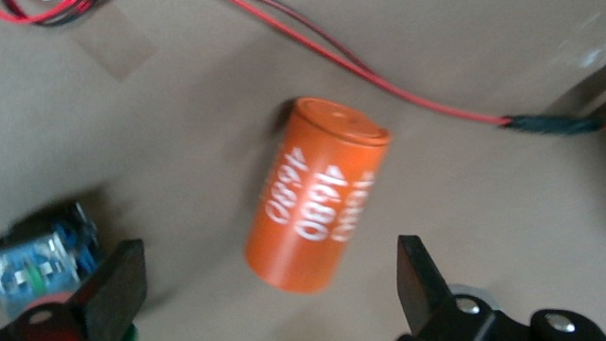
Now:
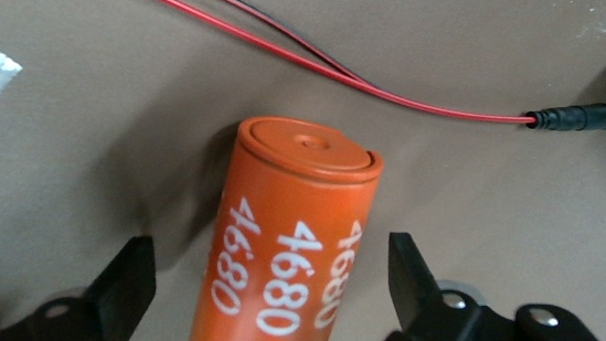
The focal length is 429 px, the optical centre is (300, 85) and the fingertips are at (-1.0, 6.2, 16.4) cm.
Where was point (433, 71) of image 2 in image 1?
[435, 77]
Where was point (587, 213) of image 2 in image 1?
[548, 200]
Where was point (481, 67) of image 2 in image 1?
[472, 78]
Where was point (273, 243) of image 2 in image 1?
[314, 178]
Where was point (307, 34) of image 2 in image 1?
[347, 44]
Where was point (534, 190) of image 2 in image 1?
[505, 176]
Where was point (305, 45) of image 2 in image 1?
[345, 52]
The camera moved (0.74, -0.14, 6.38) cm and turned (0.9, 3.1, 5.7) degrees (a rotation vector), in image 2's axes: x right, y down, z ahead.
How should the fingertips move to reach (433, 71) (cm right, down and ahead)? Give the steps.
Match in image 1: (435, 77)
Lens distortion: small
With the camera's turn undone = (435, 77) rotated by (-0.9, -3.1, -5.7) degrees = (409, 72)
Parallax in x = 409 − 433 = -24 px
Pixels from centre = 409 − 300 = 109 px
Depth = (focal length × move right − pixels from centre × move ahead) ÷ parallax = (429 × 0.74 − 109 × 6.38) ÷ (-24) = (317.46 − 695.42) ÷ (-24) = -377.96 ÷ (-24) = 15.7 cm
Right of the camera = (x − centre x) × depth ÷ focal length = (433 − 300) × 15.7 ÷ 429 = 4.9 cm
Down from the camera = (y − centre y) × depth ÷ focal length = (71 − 85) × 15.7 ÷ 429 = -0.5 cm
Offset = (right, down, depth) − fingertips = (4.9, -0.5, 15.7) − (-1.0, 6.2, 16.4) = (5.9, -6.7, -0.7) cm
Between the fingers? no
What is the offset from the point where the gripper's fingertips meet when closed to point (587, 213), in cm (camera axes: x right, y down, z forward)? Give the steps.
Match in image 1: (548, 200)
Lens distortion: small
With the camera's turn undone = (548, 200) rotated by (-0.9, -3.1, -5.7) degrees = (529, 180)
Parallax in x = 529 − 587 = -58 px
Pixels from centre = 529 − 300 = 229 px
Depth = (focal length × move right − pixels from centre × move ahead) ÷ parallax = (429 × 0.74 − 229 × 6.38) ÷ (-58) = (317.46 − 1461.02) ÷ (-58) = -1143.56 ÷ (-58) = 19.7 cm
Right of the camera ≈ 13.4 cm
Down from the camera ≈ 6.0 cm
Offset = (right, down, depth) − fingertips = (13.4, 6.0, 19.7) − (-1.0, 6.2, 16.4) = (14.4, -0.2, 3.3) cm
Between the fingers? no
